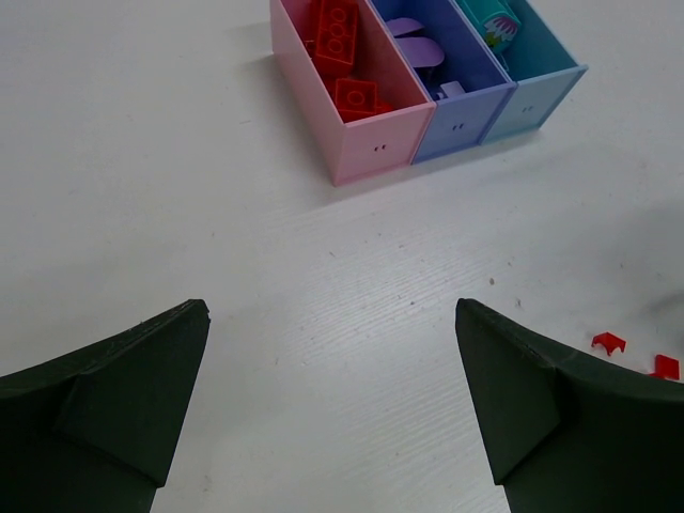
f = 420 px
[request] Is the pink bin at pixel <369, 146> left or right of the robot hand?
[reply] right
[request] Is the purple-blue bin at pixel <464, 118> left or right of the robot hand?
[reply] right
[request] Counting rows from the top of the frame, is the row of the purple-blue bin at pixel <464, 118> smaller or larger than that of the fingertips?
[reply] smaller
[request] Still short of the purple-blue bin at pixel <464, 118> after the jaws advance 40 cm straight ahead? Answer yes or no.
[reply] no
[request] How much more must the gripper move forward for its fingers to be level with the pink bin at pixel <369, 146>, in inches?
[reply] 7.6
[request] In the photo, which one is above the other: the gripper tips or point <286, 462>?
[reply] the gripper tips
